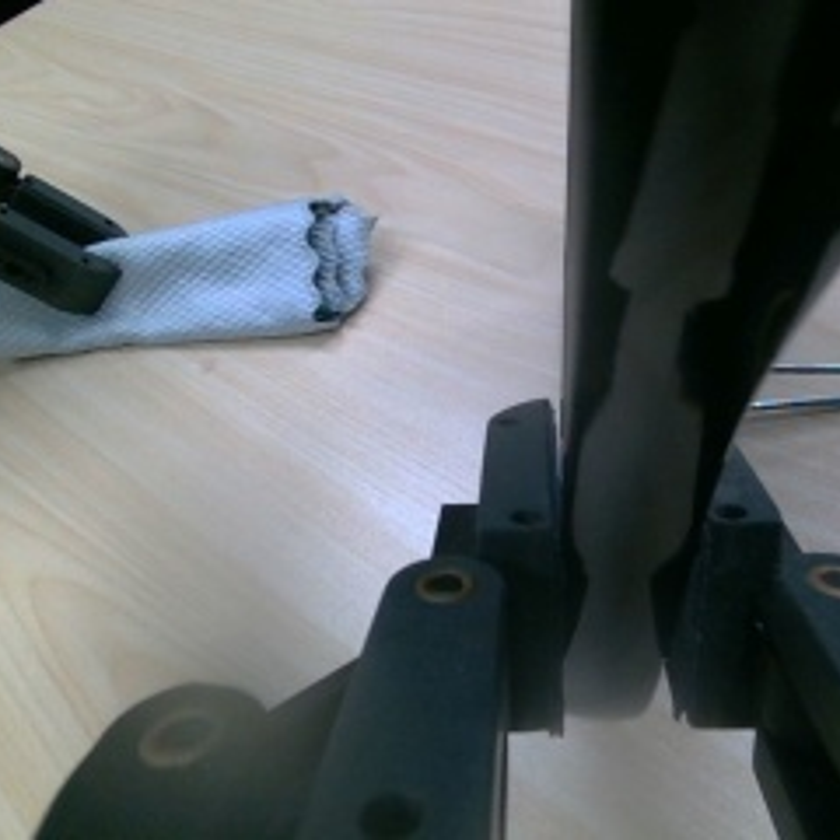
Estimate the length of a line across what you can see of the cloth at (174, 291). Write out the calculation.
Actual size ≈ 3.7 cm
Endpoints: (168, 231), (179, 339)
Size in pixels = √((179 − 168)² + (339 − 231)²) = 109 px
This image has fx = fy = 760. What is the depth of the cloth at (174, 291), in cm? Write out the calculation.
Distance from the camera = focal length × actual size / size in pixels = 760 × 3.7 / 109 = 25.8 cm
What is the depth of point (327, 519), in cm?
20.8
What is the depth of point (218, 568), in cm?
20.5
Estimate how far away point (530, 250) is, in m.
0.26
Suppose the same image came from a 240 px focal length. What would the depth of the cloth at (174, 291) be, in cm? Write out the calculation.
Distance from the camera = focal length × actual size / size in pixels = 240 × 3.7 / 109 = 8.1 cm
